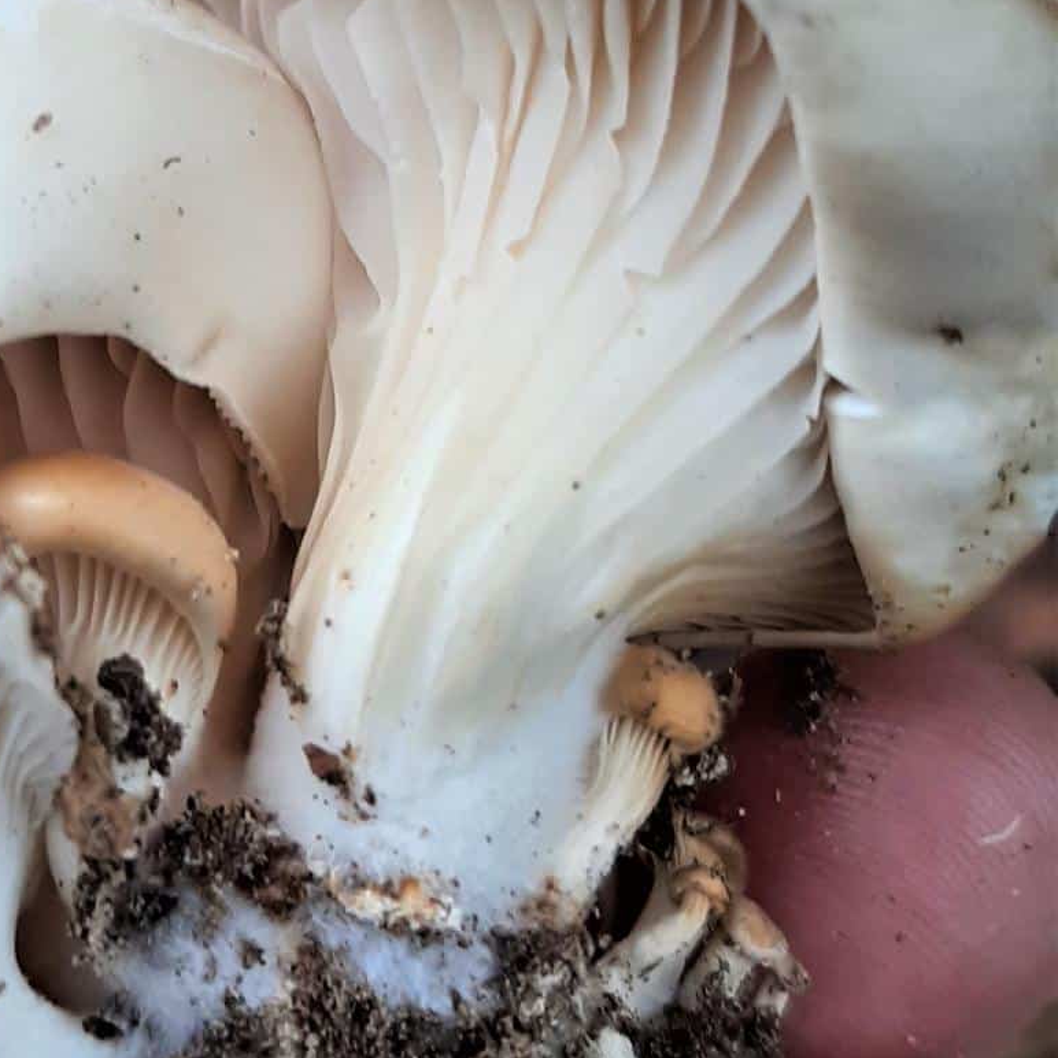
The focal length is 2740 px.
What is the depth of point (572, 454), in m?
0.127
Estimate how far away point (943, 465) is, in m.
0.123
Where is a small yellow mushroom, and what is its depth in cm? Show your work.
Pixel: (121, 546)
Opposite edges: (10, 463), (229, 628)
Span in the image = sqrt((229 - 10)^2 + (628 - 463)^2) = 274 px
True span ≈ 1.2 cm
Depth = focal length * true span / span in the image = 2740 * 1.2 / 274 = 12.0 cm
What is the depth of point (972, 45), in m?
0.113
